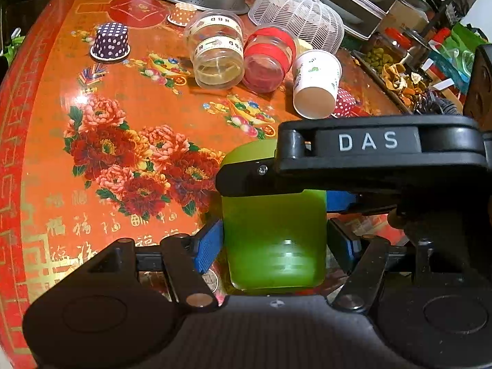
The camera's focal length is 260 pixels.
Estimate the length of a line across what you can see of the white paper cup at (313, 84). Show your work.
Physical span ≈ 5.7 cm
Edge pixels: (293, 84), (339, 84)
Span in pixels = 339 - 293 = 46 px
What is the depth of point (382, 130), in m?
0.076
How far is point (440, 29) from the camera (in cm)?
91.0
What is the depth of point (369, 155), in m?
0.076
